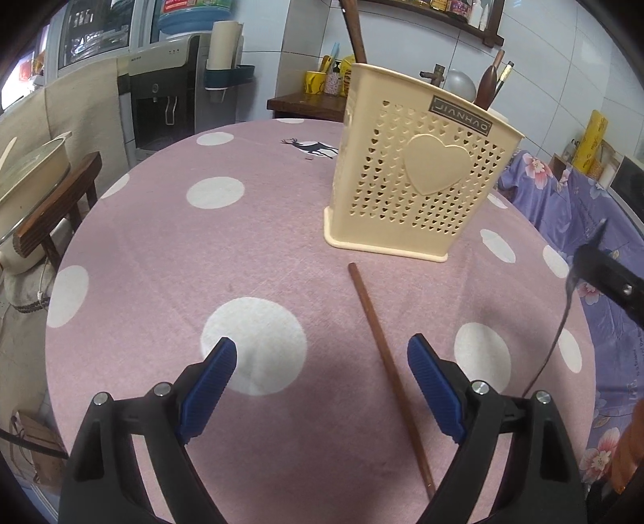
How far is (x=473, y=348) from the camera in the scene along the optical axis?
173 mm

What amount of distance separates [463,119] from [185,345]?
0.24m

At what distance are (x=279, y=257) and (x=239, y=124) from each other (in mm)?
397

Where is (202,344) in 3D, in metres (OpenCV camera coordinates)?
(-0.078, 0.048, 0.142)

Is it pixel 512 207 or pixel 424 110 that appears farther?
pixel 512 207

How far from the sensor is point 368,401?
136 mm

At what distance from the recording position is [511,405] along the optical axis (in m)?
0.06

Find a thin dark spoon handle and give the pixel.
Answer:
(569, 299)

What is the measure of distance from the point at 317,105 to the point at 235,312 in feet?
2.52

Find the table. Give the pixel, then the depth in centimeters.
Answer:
(160,262), 17.7 centimeters

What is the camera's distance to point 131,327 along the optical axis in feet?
0.44

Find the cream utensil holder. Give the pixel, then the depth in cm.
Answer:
[418,173], 16.3 cm

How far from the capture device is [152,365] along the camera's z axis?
123mm

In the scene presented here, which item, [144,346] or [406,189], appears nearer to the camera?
[144,346]

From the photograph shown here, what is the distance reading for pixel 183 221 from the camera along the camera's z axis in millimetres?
214

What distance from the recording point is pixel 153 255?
0.589 feet

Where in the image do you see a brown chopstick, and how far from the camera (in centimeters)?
[386,362], 15.4 centimeters

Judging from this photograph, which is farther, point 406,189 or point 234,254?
point 234,254

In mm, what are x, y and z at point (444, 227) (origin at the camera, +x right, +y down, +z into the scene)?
(113, -40, 206)

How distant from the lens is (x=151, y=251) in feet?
0.60

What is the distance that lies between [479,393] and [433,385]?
0.069 ft
